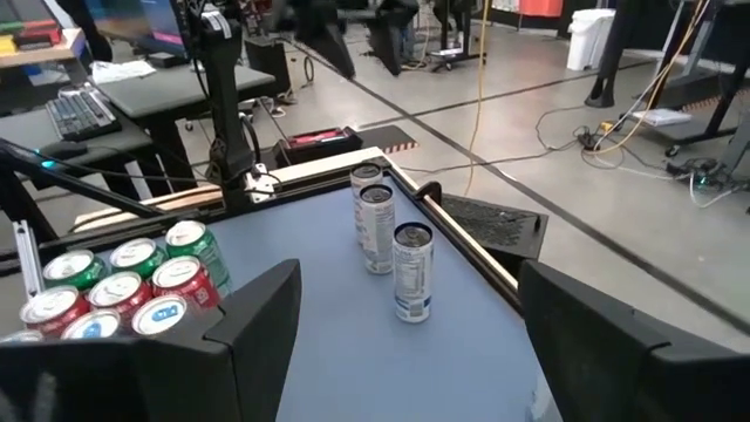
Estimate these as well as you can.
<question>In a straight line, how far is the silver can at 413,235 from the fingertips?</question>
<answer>About 41.6 cm straight-line.</answer>
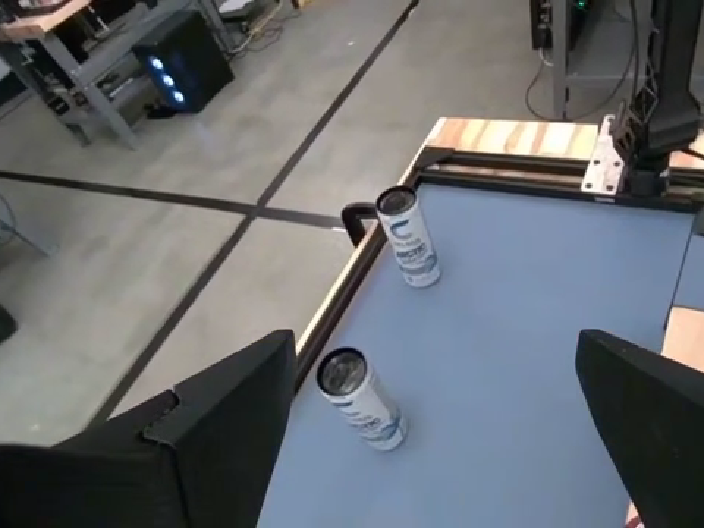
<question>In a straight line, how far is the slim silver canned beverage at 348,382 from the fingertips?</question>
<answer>About 37.6 cm straight-line.</answer>
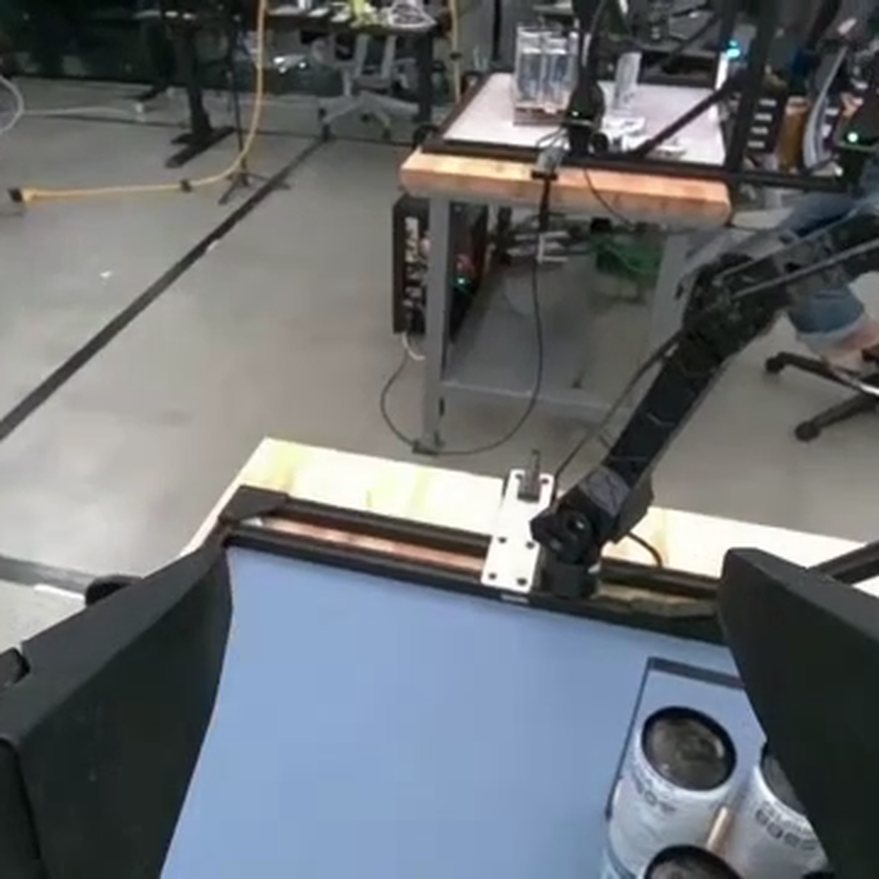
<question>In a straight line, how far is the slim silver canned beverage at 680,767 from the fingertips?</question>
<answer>About 40.0 cm straight-line.</answer>
